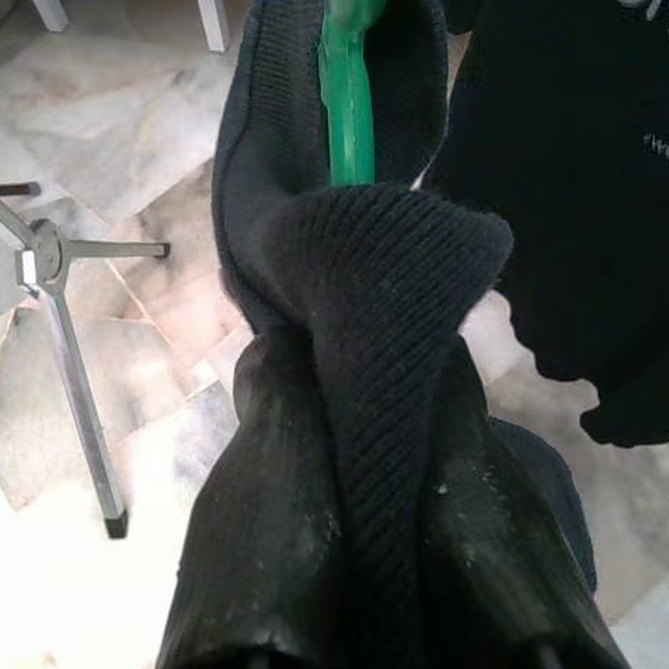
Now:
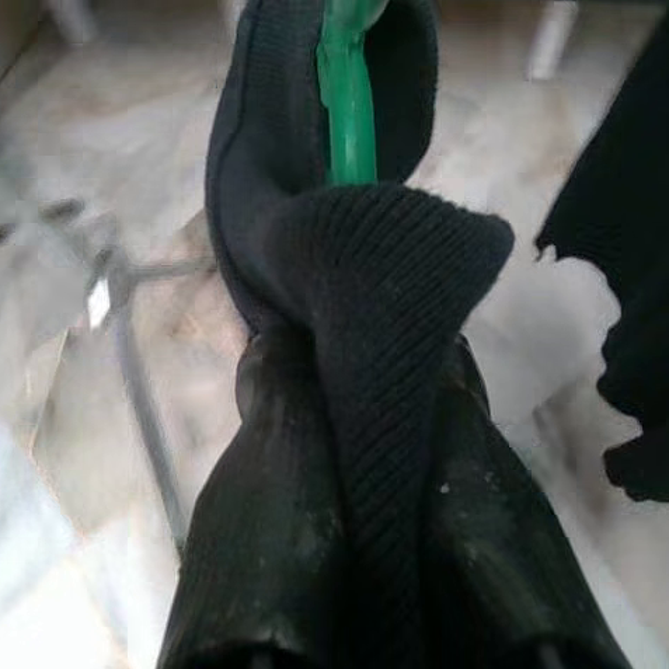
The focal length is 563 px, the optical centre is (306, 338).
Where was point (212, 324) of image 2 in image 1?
[160, 308]
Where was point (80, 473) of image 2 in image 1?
[17, 449]
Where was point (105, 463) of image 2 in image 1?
[44, 440]
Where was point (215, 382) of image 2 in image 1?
[159, 363]
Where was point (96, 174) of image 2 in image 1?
[56, 157]
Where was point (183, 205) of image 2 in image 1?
[141, 191]
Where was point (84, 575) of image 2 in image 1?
[14, 550]
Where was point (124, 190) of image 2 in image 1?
[83, 174]
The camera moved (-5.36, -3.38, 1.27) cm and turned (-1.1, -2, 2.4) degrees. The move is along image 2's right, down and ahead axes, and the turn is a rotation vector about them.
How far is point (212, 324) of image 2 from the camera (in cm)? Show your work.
Match in image 1: (160, 308)
Lens distortion: small
Corrected for the turn = (160, 308) rotated by (1.1, 2, -2.4) degrees = (179, 303)
Disparity in x = 179 − 212 = -33 px
Pixels from centre = 179 − 306 = -127 px
Depth = (focal length × move right − pixels from centre × move ahead) / disparity = (563 × (-5.36) − (-127) × 1.27) / (-33) = (-3017.68 − (-161.29)) / (-33) = -2856.39 / (-33) = 86.6 cm
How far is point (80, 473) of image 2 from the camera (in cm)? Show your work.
Match in image 1: (17, 449)
Lens distortion: small
Corrected for the turn = (17, 449) rotated by (1.1, 2, -2.4) degrees = (47, 447)
Disparity in x = 47 − 80 = -33 px
Pixels from centre = 47 − 306 = -259 px
Depth = (focal length × move right − pixels from centre × move ahead) / disparity = (563 × (-5.36) − (-259) × 1.27) / (-33) = (-3017.68 − (-328.93)) / (-33) = -2688.75 / (-33) = 81.5 cm
